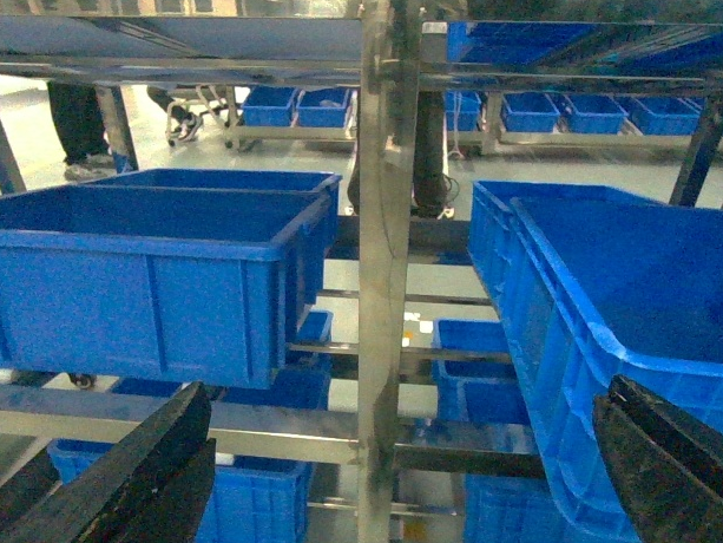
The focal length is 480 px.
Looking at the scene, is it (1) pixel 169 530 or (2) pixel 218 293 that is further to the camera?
(2) pixel 218 293

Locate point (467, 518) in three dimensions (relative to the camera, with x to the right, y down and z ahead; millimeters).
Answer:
(179, 419, 797)

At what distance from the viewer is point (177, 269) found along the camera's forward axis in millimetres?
492

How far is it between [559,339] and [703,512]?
0.373 metres

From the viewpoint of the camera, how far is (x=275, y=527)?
2.503 feet

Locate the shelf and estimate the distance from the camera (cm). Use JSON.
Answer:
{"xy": [386, 220], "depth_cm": 36.3}

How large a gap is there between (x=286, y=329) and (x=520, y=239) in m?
0.311

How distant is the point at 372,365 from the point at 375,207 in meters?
0.152

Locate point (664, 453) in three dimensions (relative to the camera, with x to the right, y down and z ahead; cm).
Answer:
(5.2, 3.1, 8.1)

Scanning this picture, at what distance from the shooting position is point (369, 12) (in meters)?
0.293

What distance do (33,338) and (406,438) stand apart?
43.4 cm

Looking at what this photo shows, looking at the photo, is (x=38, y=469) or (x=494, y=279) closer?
(x=494, y=279)

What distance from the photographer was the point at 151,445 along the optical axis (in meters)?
0.077

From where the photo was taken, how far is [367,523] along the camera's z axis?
55.2 centimetres

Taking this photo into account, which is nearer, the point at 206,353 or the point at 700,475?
the point at 700,475

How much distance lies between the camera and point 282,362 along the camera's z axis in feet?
1.823

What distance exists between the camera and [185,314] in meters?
0.512

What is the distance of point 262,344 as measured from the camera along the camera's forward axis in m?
0.520
